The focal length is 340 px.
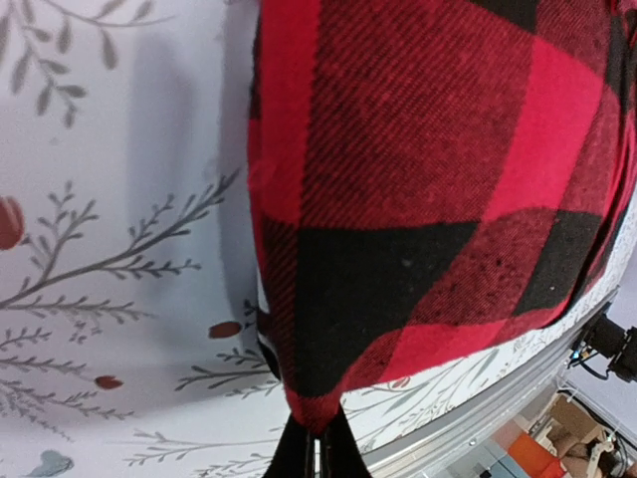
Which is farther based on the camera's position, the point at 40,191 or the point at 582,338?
the point at 582,338

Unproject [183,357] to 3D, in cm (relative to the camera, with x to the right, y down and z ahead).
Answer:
(-3.5, 3.3, 8.2)

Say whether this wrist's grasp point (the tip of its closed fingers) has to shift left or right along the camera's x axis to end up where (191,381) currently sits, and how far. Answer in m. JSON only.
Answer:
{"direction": "left", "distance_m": 0.036}

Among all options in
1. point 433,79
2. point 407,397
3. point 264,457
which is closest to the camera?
point 433,79

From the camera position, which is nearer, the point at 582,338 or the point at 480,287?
the point at 480,287

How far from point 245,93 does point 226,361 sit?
7.0cm

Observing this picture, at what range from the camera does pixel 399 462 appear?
8.18 inches

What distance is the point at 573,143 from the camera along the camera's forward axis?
0.224 feet

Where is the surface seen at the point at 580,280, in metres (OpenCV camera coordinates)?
(0.101, 0.018, 0.102)

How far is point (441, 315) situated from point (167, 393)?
79 millimetres

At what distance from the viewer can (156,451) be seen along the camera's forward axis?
9.2cm

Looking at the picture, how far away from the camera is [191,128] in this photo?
0.200ft

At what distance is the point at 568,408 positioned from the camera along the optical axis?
73.6cm

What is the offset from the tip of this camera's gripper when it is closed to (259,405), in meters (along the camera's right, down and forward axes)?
(-0.019, 0.006, 0.010)

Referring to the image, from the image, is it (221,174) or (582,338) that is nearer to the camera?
(221,174)

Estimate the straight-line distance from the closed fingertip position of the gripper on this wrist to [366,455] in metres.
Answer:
0.113

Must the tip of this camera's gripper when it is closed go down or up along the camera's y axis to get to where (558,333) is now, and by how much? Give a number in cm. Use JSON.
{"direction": "down", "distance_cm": 5.8}

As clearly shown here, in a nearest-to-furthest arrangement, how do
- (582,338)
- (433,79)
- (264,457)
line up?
(433,79) < (264,457) < (582,338)

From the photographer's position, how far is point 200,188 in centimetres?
6.7

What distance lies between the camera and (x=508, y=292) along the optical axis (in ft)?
0.278

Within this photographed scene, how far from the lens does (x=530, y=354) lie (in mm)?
262

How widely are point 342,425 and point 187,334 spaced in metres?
0.045

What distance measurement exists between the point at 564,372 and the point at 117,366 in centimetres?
75.5

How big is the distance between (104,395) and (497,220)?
0.361 ft

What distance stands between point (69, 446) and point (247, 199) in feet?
0.324

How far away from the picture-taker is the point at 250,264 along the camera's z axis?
8.0 cm

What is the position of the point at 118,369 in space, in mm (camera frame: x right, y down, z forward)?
(-51, 35, 73)
